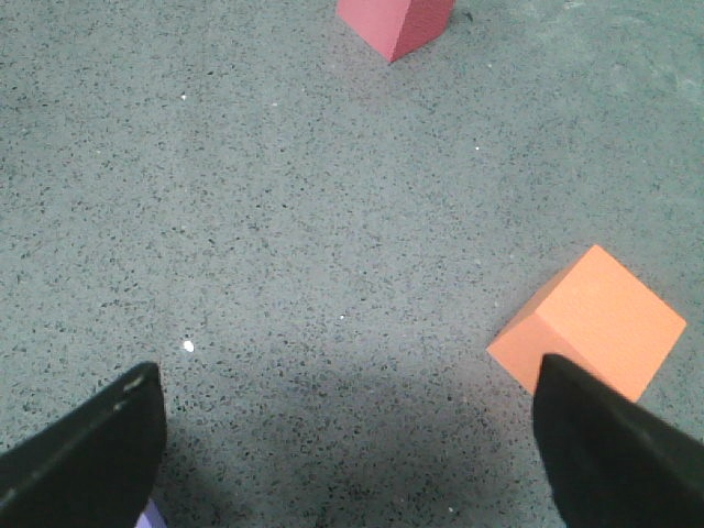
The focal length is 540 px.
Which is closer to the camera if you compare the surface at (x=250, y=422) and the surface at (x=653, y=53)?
The surface at (x=250, y=422)
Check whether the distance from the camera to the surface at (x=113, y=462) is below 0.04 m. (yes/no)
No
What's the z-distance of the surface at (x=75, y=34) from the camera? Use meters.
0.364 m
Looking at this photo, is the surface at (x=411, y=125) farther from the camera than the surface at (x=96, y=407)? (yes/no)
Yes
